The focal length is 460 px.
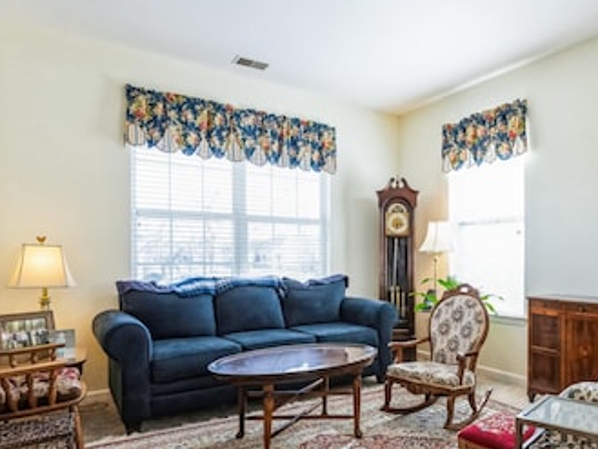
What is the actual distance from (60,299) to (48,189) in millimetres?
851

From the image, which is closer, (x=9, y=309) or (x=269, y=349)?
(x=269, y=349)

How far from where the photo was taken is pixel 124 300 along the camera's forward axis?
12.9 feet

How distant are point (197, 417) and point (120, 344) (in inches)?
29.4

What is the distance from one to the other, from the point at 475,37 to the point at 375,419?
2.94 metres

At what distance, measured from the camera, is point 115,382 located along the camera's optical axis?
134 inches

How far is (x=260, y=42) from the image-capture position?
391 cm

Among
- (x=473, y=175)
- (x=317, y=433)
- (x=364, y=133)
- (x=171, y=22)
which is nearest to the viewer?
(x=317, y=433)

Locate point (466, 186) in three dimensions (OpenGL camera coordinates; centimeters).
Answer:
(175, 39, -457)

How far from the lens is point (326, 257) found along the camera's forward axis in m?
5.05

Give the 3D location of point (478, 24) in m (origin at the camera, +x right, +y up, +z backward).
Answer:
(1.34, 1.46, -3.30)

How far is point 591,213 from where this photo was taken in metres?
3.28

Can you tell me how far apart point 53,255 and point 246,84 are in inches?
89.2

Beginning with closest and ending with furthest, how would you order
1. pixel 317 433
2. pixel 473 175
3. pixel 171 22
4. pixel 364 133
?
pixel 317 433, pixel 171 22, pixel 473 175, pixel 364 133

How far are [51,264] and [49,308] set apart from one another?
21.2 inches

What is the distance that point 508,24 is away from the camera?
326 centimetres

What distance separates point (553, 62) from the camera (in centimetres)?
364

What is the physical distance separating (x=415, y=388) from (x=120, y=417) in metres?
1.99

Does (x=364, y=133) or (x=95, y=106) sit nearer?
(x=95, y=106)

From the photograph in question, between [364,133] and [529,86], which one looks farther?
[364,133]

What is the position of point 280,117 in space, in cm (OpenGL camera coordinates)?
(-12, 105, -479)

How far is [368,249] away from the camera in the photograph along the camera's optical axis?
5226 mm

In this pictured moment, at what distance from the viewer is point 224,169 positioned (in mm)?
4682
